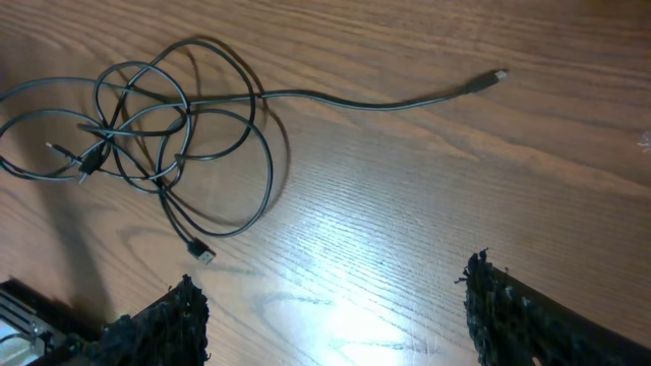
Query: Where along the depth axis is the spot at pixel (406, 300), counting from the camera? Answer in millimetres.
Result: 313 millimetres
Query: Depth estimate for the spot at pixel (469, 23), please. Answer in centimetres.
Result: 26.0 centimetres
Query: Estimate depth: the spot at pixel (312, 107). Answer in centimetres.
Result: 31.7 centimetres
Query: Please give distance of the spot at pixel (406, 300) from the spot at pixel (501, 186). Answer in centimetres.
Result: 13.5 centimetres
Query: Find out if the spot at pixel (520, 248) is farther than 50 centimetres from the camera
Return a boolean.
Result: False
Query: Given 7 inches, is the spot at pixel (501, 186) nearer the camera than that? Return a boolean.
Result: False
